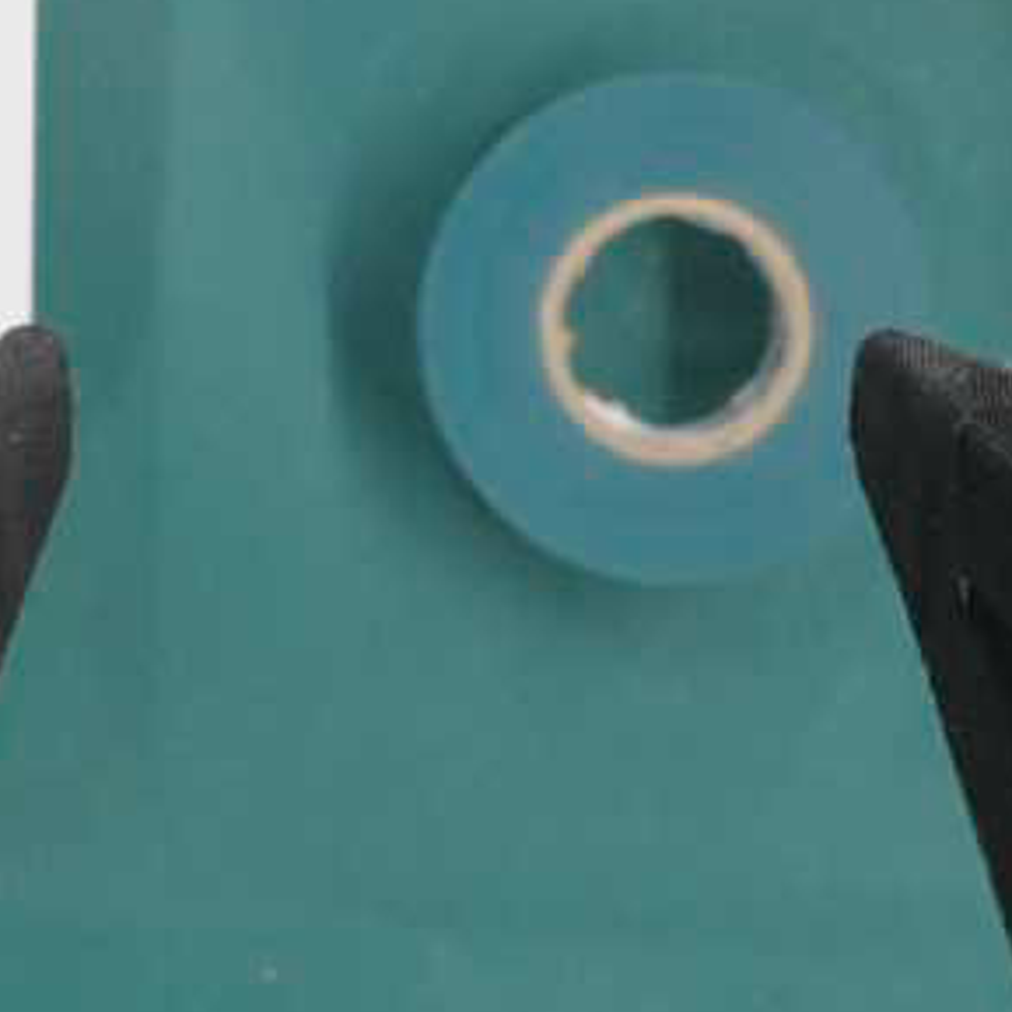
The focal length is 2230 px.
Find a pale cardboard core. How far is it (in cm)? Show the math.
Location: (702, 442)
Edge pixels: (541, 330), (814, 330)
Size in the image = 814 - 541 = 273 px
Real size ≈ 3.8 cm
Distance = focal length × real size / size in the image = 2230 × 3.8 / 273 = 31.0 cm
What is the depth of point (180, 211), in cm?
31.9
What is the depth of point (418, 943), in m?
0.328
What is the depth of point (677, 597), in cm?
32.5
